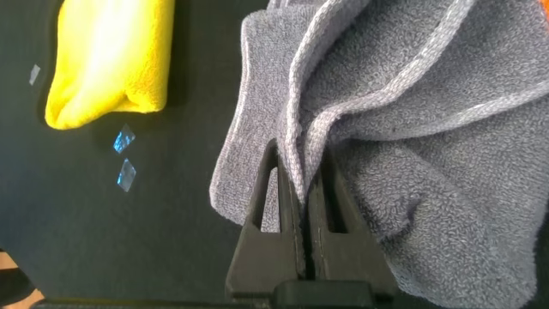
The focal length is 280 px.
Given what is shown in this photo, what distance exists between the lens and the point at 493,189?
0.12 m

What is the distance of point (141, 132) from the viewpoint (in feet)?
0.87

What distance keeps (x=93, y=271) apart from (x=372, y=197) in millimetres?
291

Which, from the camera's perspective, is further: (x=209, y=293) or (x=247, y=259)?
(x=209, y=293)

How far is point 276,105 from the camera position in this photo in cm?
17.4

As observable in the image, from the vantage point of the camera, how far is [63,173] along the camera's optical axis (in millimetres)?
315

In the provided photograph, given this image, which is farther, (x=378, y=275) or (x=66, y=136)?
(x=66, y=136)

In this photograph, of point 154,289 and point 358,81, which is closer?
point 358,81

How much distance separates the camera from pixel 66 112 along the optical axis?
24.8cm

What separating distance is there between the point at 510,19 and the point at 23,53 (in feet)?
1.70

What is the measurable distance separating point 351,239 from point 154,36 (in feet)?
0.72

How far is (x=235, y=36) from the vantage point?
0.731ft

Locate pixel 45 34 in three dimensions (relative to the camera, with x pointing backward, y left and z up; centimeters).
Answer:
(-35.4, 29.1, 15.8)

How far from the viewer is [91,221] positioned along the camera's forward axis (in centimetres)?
28.7

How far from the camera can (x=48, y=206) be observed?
32.3cm

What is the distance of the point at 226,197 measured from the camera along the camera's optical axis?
176mm

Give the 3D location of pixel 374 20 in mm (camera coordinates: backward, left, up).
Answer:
(-133, -49, 66)

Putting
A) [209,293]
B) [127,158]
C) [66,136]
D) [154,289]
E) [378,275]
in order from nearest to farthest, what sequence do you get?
1. [378,275]
2. [209,293]
3. [154,289]
4. [127,158]
5. [66,136]

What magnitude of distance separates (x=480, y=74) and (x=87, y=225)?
1.145ft

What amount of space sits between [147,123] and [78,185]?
12.0cm

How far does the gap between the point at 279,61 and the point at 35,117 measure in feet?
1.15

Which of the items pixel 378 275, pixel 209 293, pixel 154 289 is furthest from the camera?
pixel 154 289

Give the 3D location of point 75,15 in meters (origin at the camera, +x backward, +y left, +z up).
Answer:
(-0.257, 0.184, 0.133)
